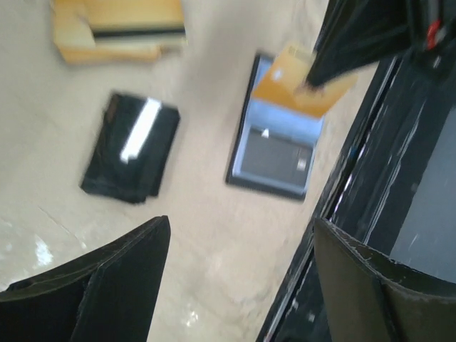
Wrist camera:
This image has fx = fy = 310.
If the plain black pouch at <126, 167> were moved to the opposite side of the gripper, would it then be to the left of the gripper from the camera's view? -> No
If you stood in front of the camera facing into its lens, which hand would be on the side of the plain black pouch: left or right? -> Right
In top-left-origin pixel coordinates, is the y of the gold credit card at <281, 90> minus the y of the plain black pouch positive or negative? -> Negative
